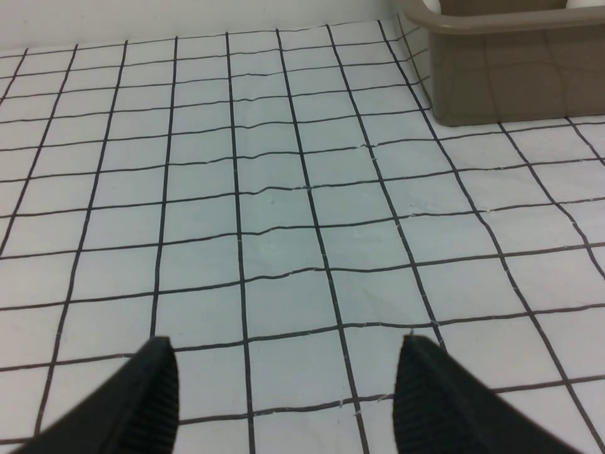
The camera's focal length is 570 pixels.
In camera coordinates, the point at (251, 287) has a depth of 309 mm.
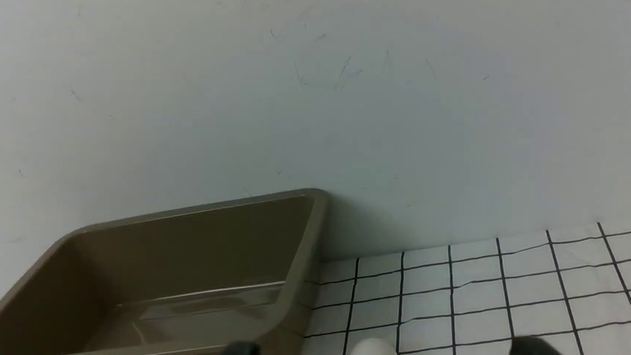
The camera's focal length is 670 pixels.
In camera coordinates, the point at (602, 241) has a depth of 610 mm.
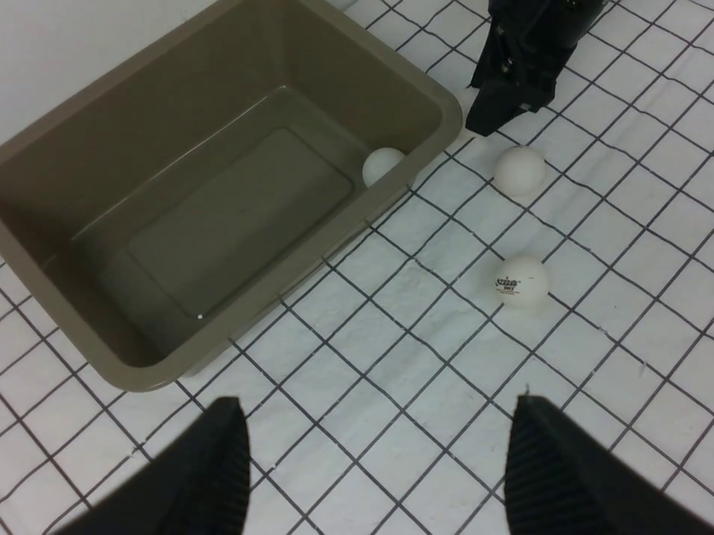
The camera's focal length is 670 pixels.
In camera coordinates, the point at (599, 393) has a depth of 468 mm.
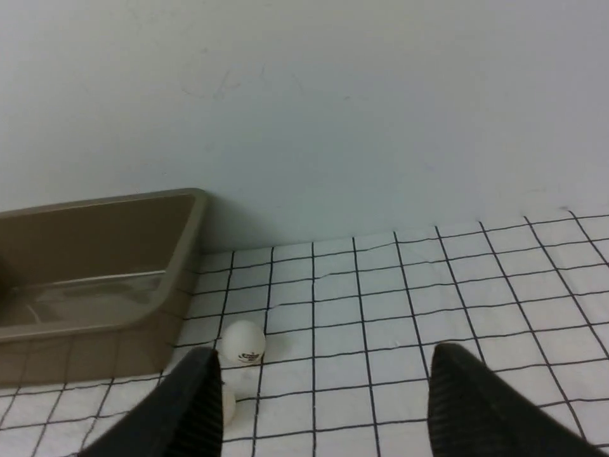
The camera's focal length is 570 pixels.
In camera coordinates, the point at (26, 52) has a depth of 589 mm.
